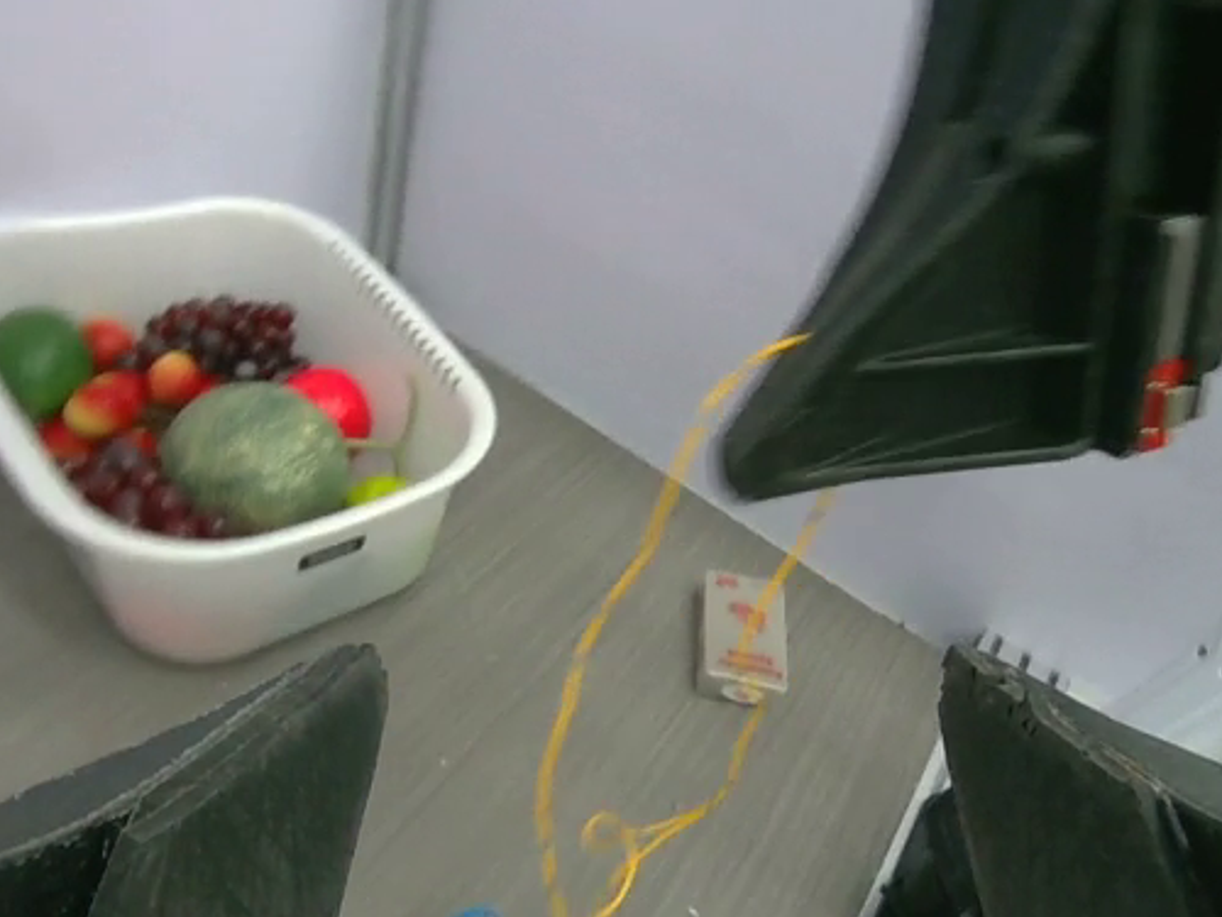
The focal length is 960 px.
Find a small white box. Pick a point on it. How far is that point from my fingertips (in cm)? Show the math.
Where the fingertips would meet: pixel (660, 668), depth ~ 14.9 cm
Small white box: pixel (736, 673), depth ~ 74.2 cm
Ahead = object depth - fingertip depth = 74.2 - 14.9 = 59.3 cm
Right of the fingertips ~ 4.6 cm
Down from the fingertips ~ 7.7 cm
Straight-line distance = sqrt(ahead**2 + right**2 + down**2) = sqrt(59.3**2 + 4.6**2 + 7.7**2) = 60.0 cm
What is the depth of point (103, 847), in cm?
7.6
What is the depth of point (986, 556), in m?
0.860
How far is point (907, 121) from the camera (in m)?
0.206
